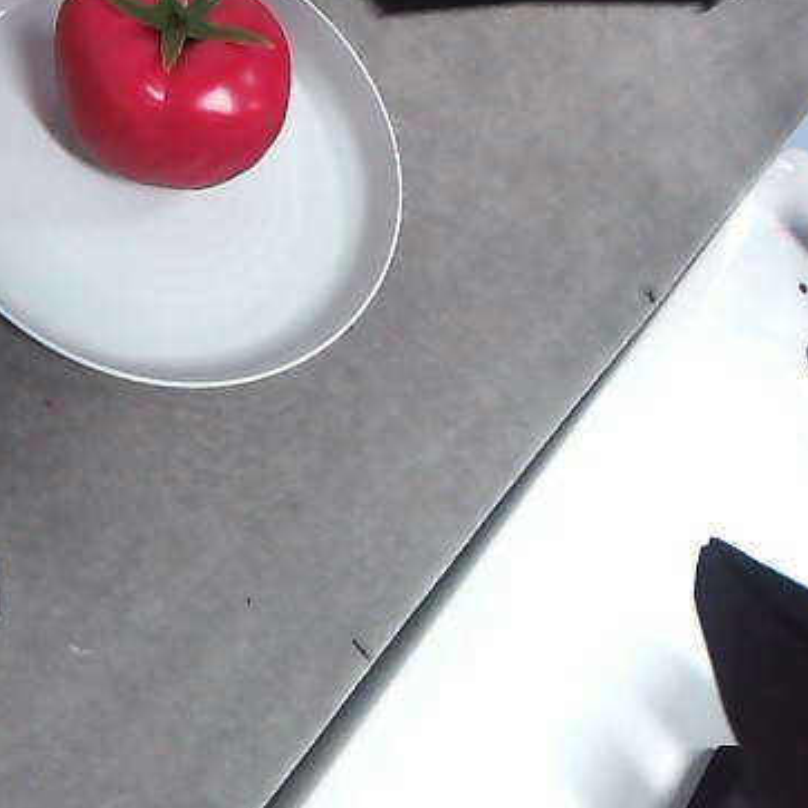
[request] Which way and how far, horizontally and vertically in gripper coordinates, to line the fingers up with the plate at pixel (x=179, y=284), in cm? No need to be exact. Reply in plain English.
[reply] To center the plate at pixel (x=179, y=284) on the tool axis, the gripper moves 6 cm left and 5 cm down.
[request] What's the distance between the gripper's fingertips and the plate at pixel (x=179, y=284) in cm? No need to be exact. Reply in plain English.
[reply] The plate at pixel (x=179, y=284) is located 27 cm from the end effector's fingertips.
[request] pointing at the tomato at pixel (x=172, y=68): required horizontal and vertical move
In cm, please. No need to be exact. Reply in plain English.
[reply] The horizontal and vertical correction to target the tomato at pixel (x=172, y=68) is 6 cm left and 3 cm up.
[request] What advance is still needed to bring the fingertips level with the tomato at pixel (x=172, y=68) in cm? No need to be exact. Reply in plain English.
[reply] To be level with the tomato at pixel (x=172, y=68), the gripper must still advance 24 cm.
